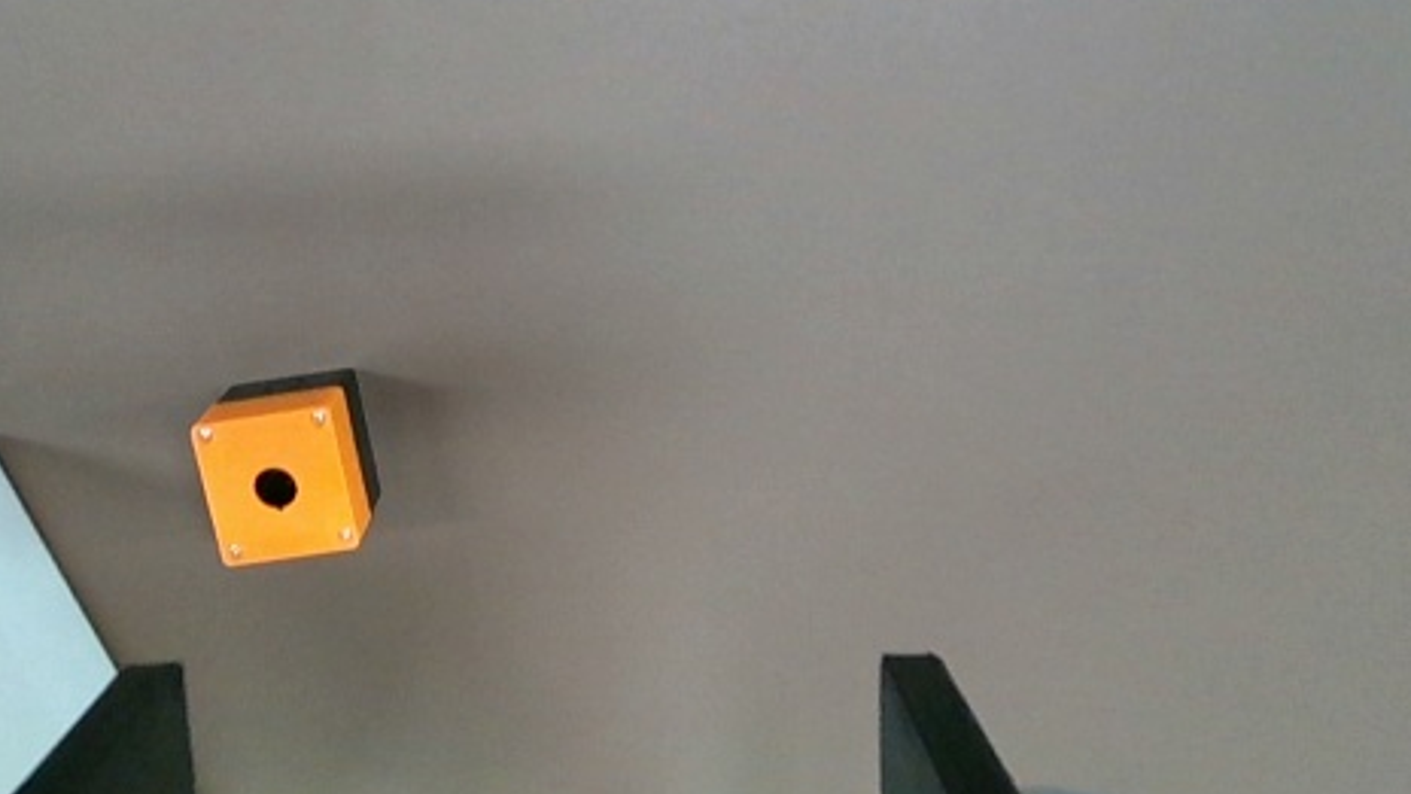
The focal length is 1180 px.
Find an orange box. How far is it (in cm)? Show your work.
Position in the image: (284, 457)
Opposite edges: (202, 483), (373, 454)
Size in the image = √((373 - 202)² + (483 - 454)²) = 173 px
Actual size ≈ 8.7 cm
Depth = focal length × actual size / size in the image = 1180 × 8.7 / 173 = 59.3 cm
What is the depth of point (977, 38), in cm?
60.6
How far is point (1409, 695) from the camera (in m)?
0.69
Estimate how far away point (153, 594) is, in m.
0.68
